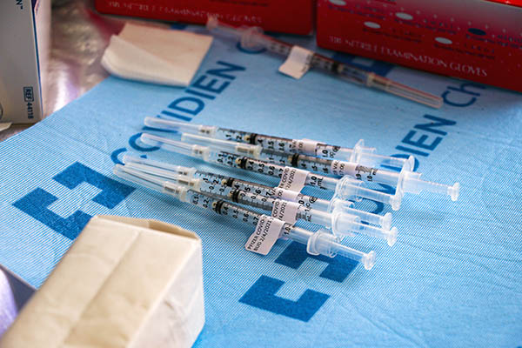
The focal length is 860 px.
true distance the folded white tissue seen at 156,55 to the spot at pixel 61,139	100 mm
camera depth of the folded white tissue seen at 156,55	573 mm
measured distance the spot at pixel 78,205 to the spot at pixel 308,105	161 mm
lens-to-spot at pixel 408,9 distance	536 mm
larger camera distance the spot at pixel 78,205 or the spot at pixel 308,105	the spot at pixel 308,105
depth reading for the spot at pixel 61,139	509 mm
